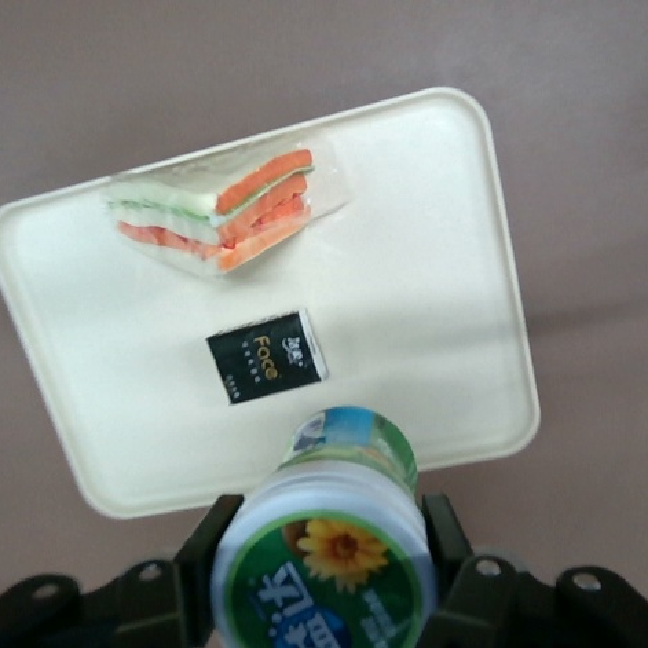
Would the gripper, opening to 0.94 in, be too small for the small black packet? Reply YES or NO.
YES
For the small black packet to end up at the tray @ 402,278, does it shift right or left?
right
